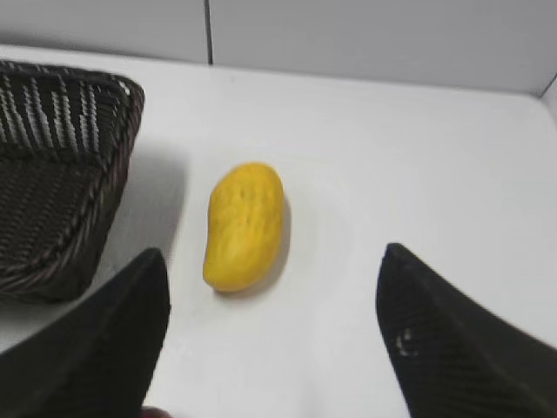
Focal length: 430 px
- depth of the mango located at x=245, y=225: 31.5 cm
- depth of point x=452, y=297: 8.9 cm
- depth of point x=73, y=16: 48.0 cm
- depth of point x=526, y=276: 35.7 cm
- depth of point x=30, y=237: 35.3 cm
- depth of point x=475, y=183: 41.5 cm
